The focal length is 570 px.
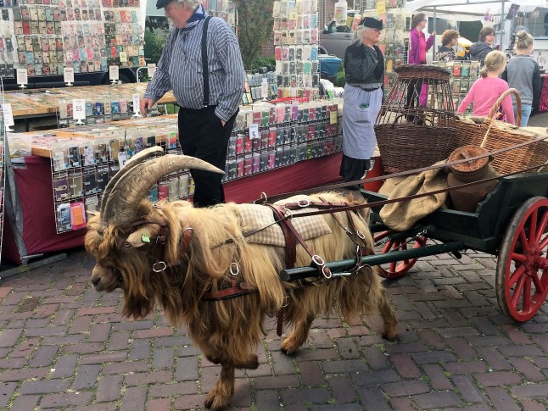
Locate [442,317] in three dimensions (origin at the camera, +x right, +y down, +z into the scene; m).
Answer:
(1.27, 0.84, 4.23)

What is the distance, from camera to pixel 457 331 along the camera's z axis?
4.02m

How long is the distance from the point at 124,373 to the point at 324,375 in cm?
126

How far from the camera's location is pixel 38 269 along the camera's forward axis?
5.23 meters

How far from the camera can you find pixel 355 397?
131 inches

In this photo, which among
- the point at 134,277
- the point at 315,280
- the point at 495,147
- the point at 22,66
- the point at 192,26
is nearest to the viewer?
the point at 134,277

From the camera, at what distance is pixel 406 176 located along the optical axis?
401cm

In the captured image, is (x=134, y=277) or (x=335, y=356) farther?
(x=335, y=356)

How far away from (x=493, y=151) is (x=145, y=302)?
8.09 ft

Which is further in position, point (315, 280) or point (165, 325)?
point (165, 325)

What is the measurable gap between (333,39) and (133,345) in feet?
48.9

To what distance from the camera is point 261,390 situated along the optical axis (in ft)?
11.2

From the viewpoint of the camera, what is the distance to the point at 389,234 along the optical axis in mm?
4076

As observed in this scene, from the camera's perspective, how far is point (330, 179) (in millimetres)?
8106

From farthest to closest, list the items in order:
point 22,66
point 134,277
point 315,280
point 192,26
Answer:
1. point 22,66
2. point 192,26
3. point 315,280
4. point 134,277

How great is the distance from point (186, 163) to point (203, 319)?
85 cm

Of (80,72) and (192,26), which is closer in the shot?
(192,26)

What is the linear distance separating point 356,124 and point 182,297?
498 cm

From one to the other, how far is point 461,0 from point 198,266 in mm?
16342

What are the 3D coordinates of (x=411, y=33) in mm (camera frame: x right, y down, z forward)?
(2507, -3129, 10235)

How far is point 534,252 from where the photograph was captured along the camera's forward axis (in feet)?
13.0

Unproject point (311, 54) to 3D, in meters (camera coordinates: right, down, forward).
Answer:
(0.57, -2.27, 8.51)

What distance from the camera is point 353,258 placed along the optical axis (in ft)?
10.9
